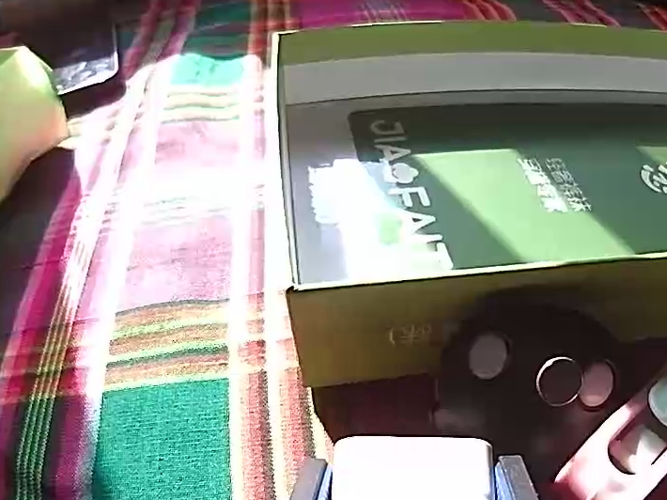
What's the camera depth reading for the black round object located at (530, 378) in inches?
It's roughly 4.8 inches from the lens.
